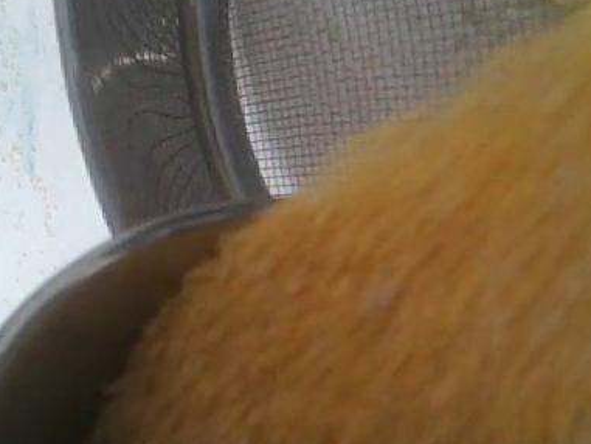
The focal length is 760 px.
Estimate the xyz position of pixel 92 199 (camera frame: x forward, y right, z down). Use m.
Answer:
(0.309, -0.083, -0.009)

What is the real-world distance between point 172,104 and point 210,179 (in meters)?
0.022

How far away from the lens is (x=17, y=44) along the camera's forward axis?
308 millimetres

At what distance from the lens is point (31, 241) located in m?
0.355

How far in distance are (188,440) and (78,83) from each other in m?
0.109

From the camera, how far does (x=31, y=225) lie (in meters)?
0.351

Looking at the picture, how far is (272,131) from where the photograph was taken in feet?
0.690

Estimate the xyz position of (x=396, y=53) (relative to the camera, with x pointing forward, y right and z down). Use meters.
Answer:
(0.181, 0.024, -0.040)

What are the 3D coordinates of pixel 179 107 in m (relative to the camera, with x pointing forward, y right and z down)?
(0.196, -0.030, -0.029)

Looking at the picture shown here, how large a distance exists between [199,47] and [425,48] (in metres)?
0.060

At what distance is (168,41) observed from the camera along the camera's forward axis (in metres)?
0.192

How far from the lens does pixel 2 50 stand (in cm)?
31.7

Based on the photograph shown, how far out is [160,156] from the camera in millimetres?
191

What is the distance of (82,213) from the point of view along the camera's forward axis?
0.318m

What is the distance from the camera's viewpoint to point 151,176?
0.188 metres
